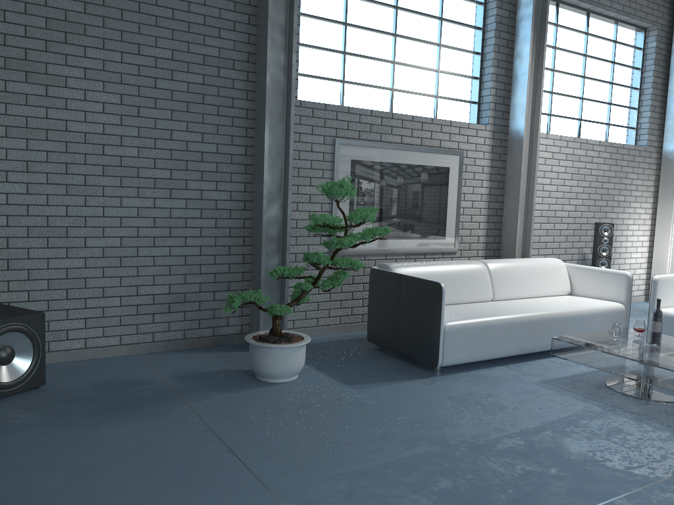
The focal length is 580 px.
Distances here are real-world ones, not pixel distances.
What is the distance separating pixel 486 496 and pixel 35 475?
6.22 ft

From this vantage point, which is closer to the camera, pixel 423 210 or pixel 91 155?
pixel 91 155

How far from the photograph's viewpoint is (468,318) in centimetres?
422

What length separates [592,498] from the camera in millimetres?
2452

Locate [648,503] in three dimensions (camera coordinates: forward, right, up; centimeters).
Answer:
(243, 130, -105)

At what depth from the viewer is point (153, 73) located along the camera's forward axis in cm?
419

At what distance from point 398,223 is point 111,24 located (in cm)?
288

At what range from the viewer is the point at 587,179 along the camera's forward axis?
6.86 m

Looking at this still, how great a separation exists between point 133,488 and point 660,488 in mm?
2261

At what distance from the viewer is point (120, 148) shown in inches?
162

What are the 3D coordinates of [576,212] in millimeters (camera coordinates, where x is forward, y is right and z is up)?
(6822, 2804, 473)

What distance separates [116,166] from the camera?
4.12m

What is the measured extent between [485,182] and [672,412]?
3039 millimetres

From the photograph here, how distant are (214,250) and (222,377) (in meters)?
1.11

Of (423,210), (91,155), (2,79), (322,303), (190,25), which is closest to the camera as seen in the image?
(2,79)

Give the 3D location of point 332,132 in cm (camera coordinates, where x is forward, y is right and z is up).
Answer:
(500, -4, 103)

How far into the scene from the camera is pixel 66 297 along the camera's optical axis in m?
4.04

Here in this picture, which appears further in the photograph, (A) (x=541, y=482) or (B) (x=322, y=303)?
(B) (x=322, y=303)

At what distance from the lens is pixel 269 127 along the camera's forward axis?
447cm

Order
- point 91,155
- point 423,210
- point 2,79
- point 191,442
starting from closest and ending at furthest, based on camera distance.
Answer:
1. point 191,442
2. point 2,79
3. point 91,155
4. point 423,210

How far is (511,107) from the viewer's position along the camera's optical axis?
594 centimetres

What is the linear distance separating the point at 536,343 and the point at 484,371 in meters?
0.60

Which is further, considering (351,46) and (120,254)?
(351,46)
